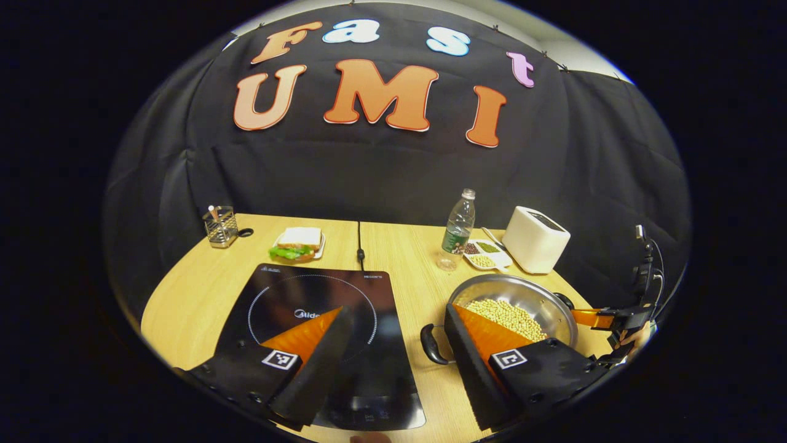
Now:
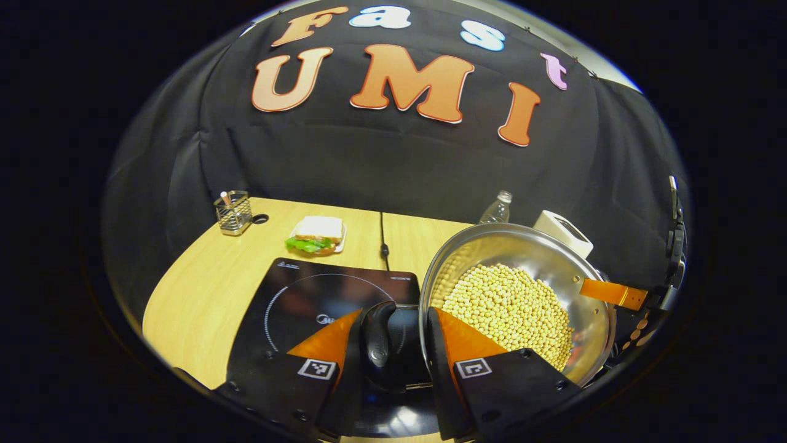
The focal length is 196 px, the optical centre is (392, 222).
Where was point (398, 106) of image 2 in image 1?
[368, 119]
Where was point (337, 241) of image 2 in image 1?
[316, 248]
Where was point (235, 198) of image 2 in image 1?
[221, 213]
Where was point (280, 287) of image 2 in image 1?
[263, 288]
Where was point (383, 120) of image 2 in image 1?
[355, 133]
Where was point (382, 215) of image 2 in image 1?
[360, 224]
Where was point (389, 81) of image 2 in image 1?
[359, 96]
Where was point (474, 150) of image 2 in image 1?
[444, 155]
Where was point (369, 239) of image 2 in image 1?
[346, 245]
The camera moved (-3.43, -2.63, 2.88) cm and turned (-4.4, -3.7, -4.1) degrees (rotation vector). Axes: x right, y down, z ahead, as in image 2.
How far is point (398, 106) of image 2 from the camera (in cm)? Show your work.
Match in image 1: (368, 119)
Lens distortion: too large to triangulate
Depth by eye ≈ 51.7 cm
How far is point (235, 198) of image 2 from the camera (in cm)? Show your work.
Match in image 1: (221, 213)
Lens distortion: too large to triangulate
Depth by eye ≈ 43.2 cm
